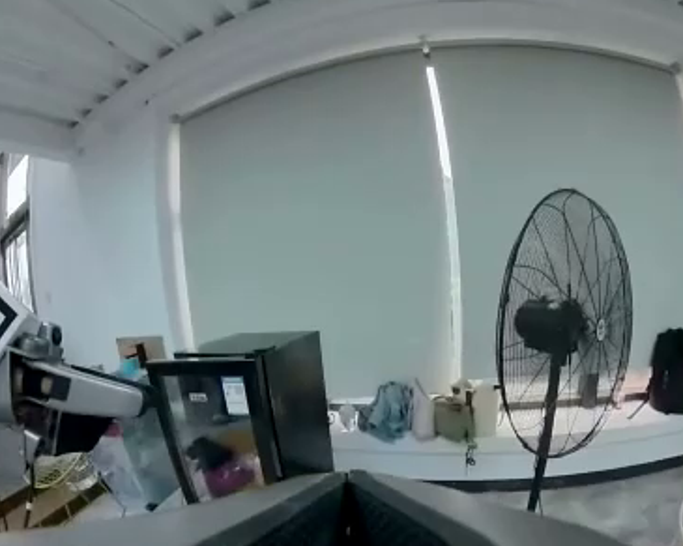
- lens-to-surface at (405, 324) distance: 5 feet
- measured depth of the surface at (435, 195): 5 feet
- the surface at (362, 416) z-depth: 5 feet
- the surface at (431, 189) depth from viewpoint: 5 feet
- the surface at (115, 326) observed depth: 6 feet
- camera-nearest of the surface at (120, 186) and the surface at (382, 268): the surface at (382, 268)
